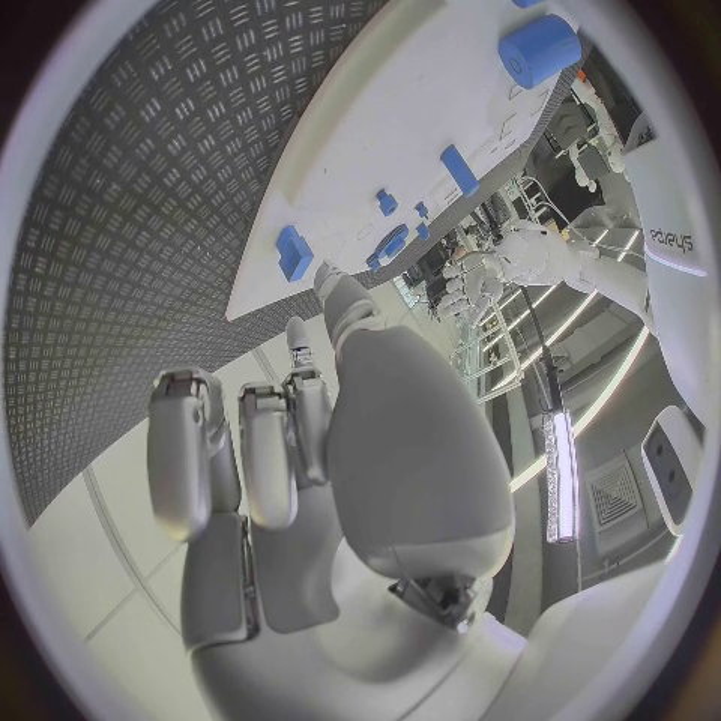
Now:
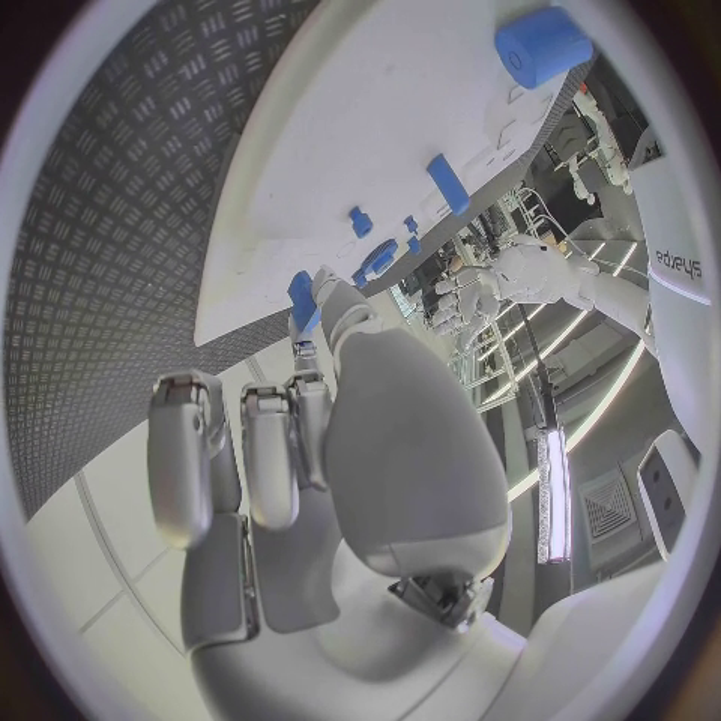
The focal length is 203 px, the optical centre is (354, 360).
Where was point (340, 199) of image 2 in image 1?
[371, 181]
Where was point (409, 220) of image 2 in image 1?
[420, 205]
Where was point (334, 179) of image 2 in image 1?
[370, 162]
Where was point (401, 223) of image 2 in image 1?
[413, 208]
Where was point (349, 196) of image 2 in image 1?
[378, 179]
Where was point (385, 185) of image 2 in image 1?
[406, 171]
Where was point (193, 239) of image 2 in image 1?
[242, 208]
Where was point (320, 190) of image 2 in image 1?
[359, 171]
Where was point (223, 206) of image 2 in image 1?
[275, 178]
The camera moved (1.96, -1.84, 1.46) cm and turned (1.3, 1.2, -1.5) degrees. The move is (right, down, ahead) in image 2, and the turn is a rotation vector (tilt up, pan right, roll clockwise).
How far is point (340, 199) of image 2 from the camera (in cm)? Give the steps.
Match in image 1: (371, 181)
Lens distortion: too large to triangulate
Estimated depth ≈ 10.1 cm
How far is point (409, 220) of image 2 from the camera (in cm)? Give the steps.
Match in image 1: (420, 205)
Lens distortion: too large to triangulate
Estimated depth ≈ 23.0 cm
